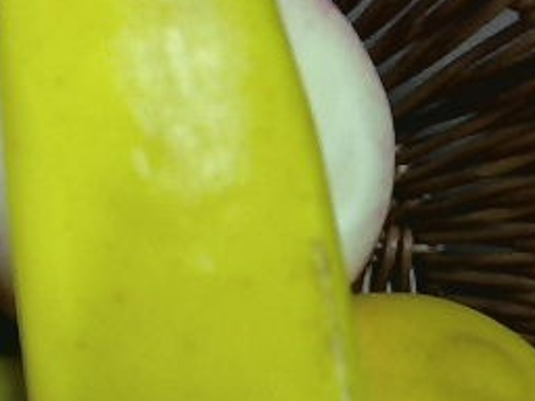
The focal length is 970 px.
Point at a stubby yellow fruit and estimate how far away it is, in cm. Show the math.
Pixel: (182, 280)
Opposite edges: (16, 254), (331, 218)
Apparent size = sqrt((331 - 16)**2 + (254 - 218)**2) = 317 px
Physical size ~ 3.7 cm
Depth = focal length * physical size / apparent size = 970 * 3.7 / 317 = 11.3 cm
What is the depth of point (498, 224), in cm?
20.5
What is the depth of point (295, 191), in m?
0.112
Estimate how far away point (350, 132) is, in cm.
15.3
